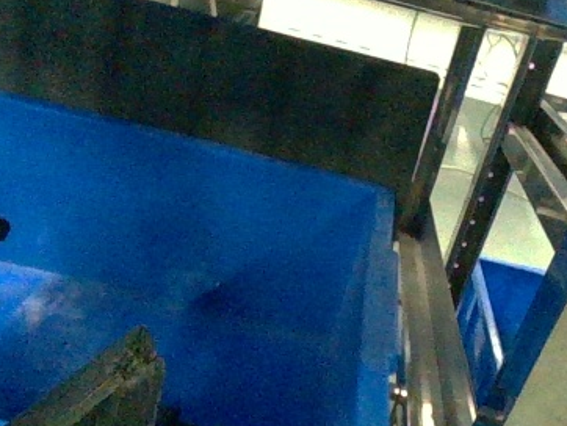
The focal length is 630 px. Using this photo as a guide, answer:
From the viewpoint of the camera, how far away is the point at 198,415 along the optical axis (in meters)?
0.51

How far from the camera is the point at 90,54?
562 mm

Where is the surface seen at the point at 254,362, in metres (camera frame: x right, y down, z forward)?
(-0.025, 0.133, 0.570)

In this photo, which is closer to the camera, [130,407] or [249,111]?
[130,407]

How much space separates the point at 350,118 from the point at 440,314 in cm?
26.8

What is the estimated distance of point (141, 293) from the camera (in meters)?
0.63

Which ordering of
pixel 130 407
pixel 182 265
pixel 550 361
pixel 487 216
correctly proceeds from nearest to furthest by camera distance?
1. pixel 130 407
2. pixel 550 361
3. pixel 182 265
4. pixel 487 216

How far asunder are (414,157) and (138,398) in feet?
1.56

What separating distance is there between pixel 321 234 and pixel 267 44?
0.17m

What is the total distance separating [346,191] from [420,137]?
0.263 feet

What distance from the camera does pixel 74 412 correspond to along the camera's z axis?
8.1cm

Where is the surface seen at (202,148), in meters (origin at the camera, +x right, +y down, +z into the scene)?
(-0.069, -0.057, 0.558)

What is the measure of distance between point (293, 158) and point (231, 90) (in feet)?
0.26

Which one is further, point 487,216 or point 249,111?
point 487,216

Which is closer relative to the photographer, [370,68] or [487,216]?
[370,68]

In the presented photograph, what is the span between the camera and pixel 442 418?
0.53 meters

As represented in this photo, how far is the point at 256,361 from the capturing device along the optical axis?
1.877ft

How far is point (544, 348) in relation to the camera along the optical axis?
301 millimetres

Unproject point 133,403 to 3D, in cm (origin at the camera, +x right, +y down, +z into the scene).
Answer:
(-2.1, 2.7, 9.2)

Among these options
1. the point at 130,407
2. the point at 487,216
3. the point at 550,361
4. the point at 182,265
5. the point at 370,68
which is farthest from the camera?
the point at 487,216

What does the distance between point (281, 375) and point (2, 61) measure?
0.37 metres

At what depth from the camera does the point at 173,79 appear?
0.56 m

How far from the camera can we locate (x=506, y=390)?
338mm
